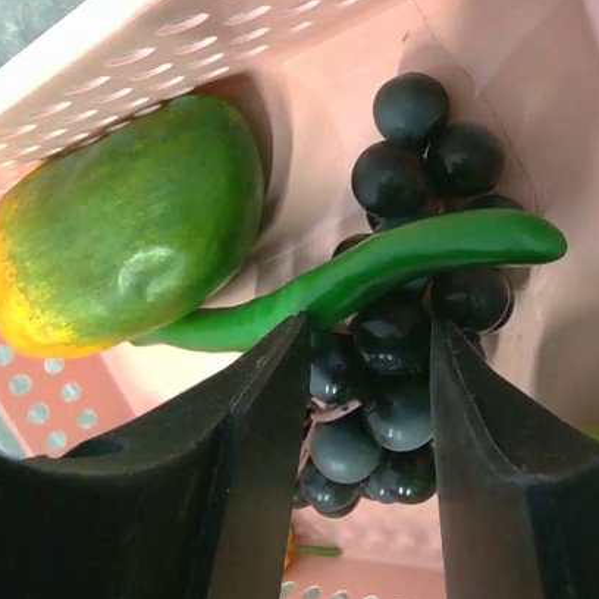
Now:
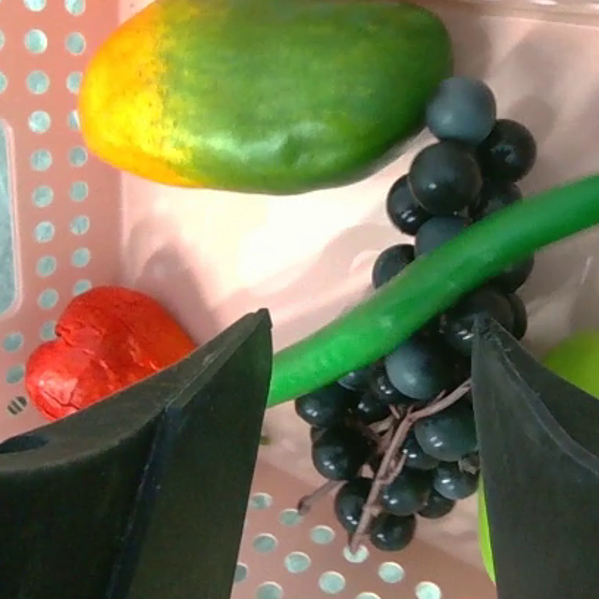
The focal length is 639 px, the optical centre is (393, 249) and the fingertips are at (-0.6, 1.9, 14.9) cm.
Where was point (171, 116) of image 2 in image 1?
[36, 307]
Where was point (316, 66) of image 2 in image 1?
[109, 208]
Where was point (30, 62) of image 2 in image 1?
out of view
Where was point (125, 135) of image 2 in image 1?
[24, 337]
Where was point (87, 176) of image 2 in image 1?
[71, 377]
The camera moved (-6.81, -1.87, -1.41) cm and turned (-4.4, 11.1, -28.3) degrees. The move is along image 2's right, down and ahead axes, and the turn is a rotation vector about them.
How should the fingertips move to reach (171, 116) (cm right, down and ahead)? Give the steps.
Match in image 1: (36, 307)
Lens distortion: small
Without the rotation = (36, 307) rotated by (4.4, -11.1, 28.3) degrees = (-116, 29)
Shift in x = -116 − 171 = -287 px
Pixels from centre = -116 − 393 = -509 px
Depth = (focal length × move right − pixels from centre × move ahead) ÷ shift = (639 × (-6.81) − (-509) × (-1.41)) ÷ (-287) = (-4351.59 − 717.69) ÷ (-287) = -5069.28 ÷ (-287) = 17.7 cm
Right of the camera = (x − centre x) × depth ÷ focal length = (171 − 393) × 17.7 ÷ 639 = -6.1 cm
Down from the camera = (y − centre y) × depth ÷ focal length = (116 − 249) × 17.7 ÷ 639 = -3.7 cm
Offset = (right, down, depth) − fingertips = (-6.1, -3.7, 17.7) − (-0.6, 1.9, 14.9) = (-5.5, -5.6, 2.8) cm
Between the fingers? no
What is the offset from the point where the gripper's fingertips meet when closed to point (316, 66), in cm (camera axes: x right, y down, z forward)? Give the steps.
Match in image 1: (109, 208)
Lens distortion: small
Without the rotation = (109, 208) rotated by (4.4, -11.1, 28.3) degrees = (19, -26)
Shift in x = 19 − 316 = -297 px
Pixels from centre = 19 − 393 = -374 px
Depth = (focal length × move right − pixels from centre × move ahead) ÷ shift = (639 × (-6.81) − (-374) × (-1.41)) ÷ (-297) = (-4351.59 − 527.34) ÷ (-297) = -4878.93 ÷ (-297) = 16.4 cm
Right of the camera = (x − centre x) × depth ÷ focal length = (316 − 393) × 16.4 ÷ 639 = -2.0 cm
Down from the camera = (y − centre y) × depth ÷ focal length = (66 − 249) × 16.4 ÷ 639 = -4.7 cm
Offset = (right, down, depth) − fingertips = (-2.0, -4.7, 16.4) − (-0.6, 1.9, 14.9) = (-1.4, -6.6, 1.5) cm
Between the fingers? no
